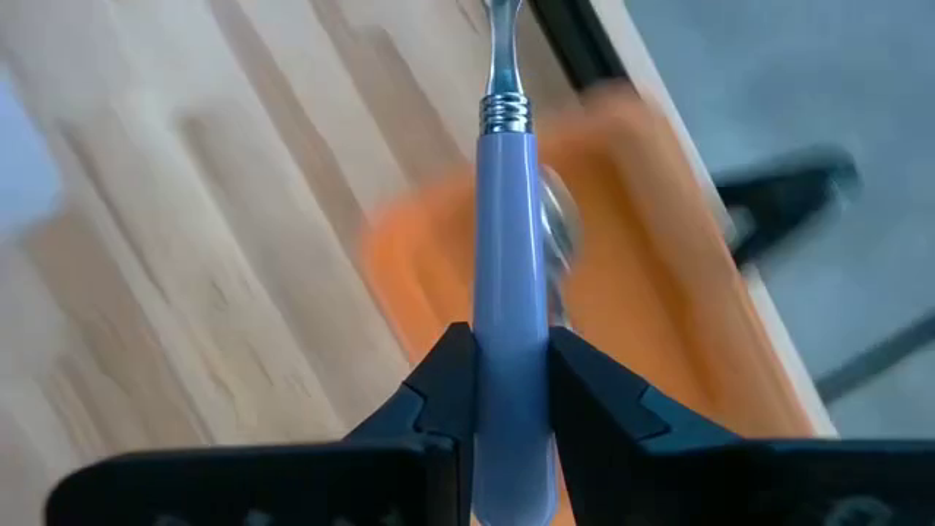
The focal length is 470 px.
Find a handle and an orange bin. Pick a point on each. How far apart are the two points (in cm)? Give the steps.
Handle: pixel (514, 460), depth ≈ 8.9 cm
Orange bin: pixel (661, 307), depth ≈ 24.5 cm
Offset across the image ≈ 9.0 cm
Depth offset = 24.5 − 8.9 = 15.6 cm
Distance = √(offset across the image² + depth offset²) = √(9.0² + 15.6²) = 18.0 cm
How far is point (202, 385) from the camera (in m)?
0.237
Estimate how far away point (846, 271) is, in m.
0.982
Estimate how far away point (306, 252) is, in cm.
23.8
